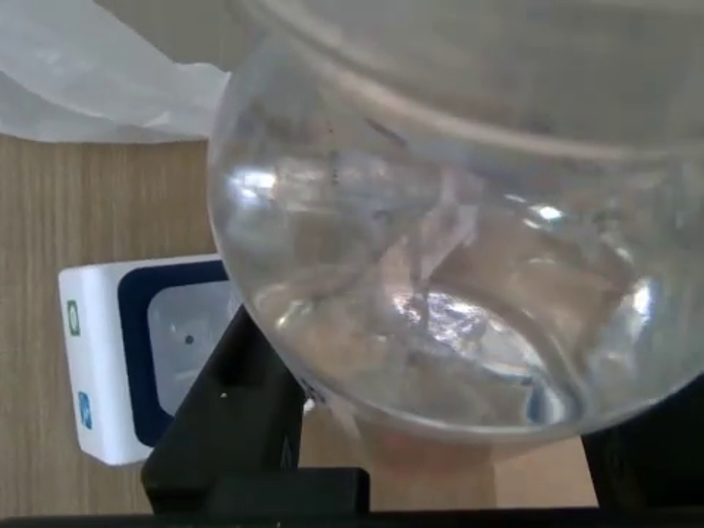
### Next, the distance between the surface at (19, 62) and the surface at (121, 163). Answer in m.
Just about 0.081 m.

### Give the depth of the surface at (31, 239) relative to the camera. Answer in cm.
It's 25.3 cm away.

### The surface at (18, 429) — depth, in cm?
Maybe 24.6 cm.

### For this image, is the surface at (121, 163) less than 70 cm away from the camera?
Yes.

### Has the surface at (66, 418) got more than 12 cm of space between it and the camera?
Yes.

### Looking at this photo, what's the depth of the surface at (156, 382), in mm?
221 mm or so.

